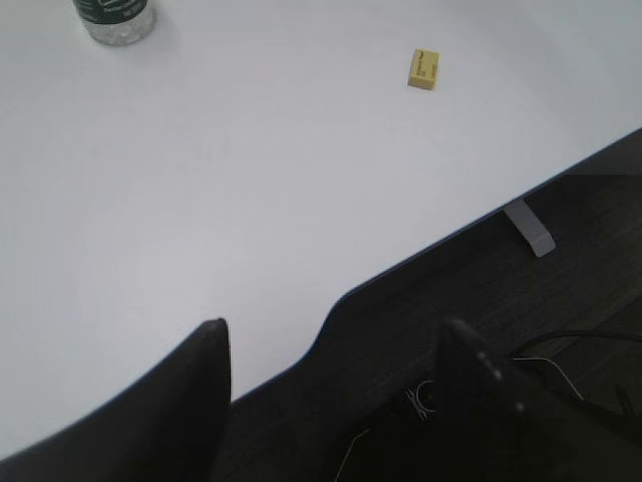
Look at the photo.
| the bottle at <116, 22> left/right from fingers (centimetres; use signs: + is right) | -17 |
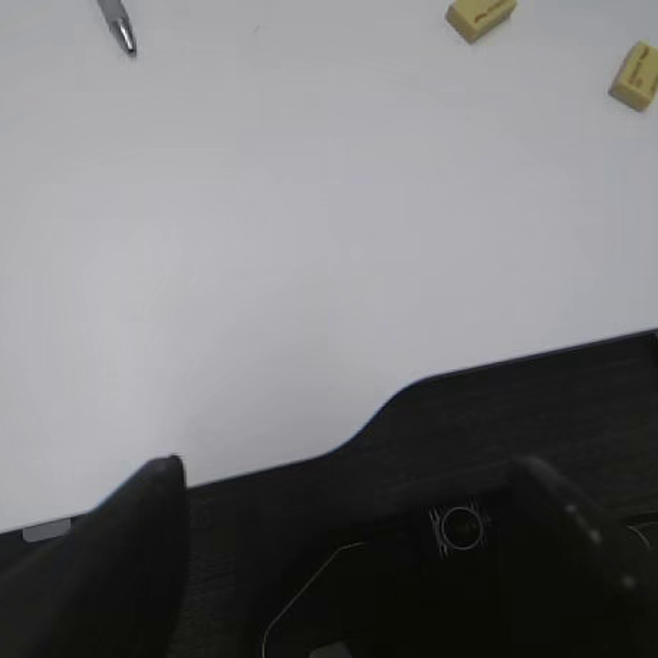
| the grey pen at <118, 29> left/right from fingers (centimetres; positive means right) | -11 |
